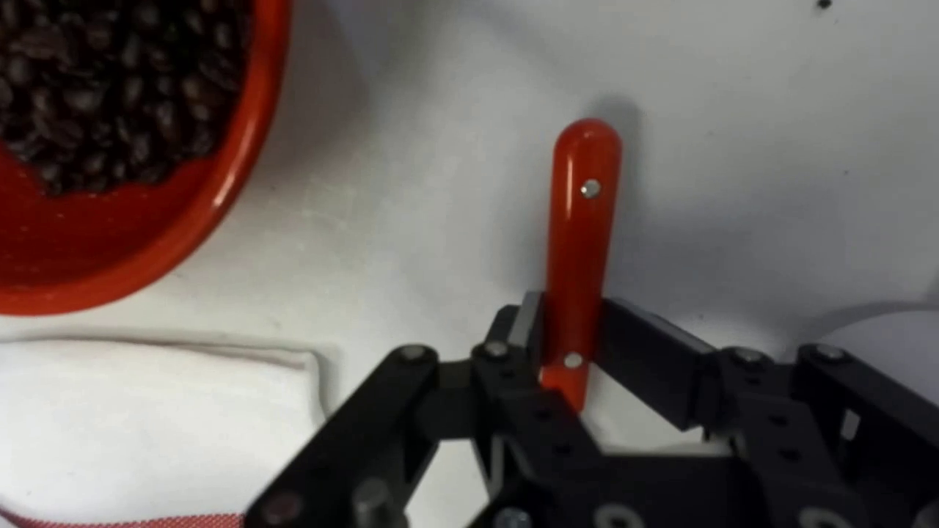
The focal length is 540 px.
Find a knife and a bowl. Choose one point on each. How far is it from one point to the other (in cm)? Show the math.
Knife: pixel (578, 250), depth: about 14.8 cm
Bowl: pixel (239, 160), depth: about 11.2 cm
Offset in the image plane: about 8.0 cm
Depth offset = 14.8 - 11.2 = 3.6 cm
Distance = sqrt(offset in the image plane^2 + depth offset^2) = sqrt(8.0^2 + 3.6^2) = 8.8 cm
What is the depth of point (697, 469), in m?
0.09
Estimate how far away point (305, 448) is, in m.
0.10
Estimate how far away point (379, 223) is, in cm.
17.4
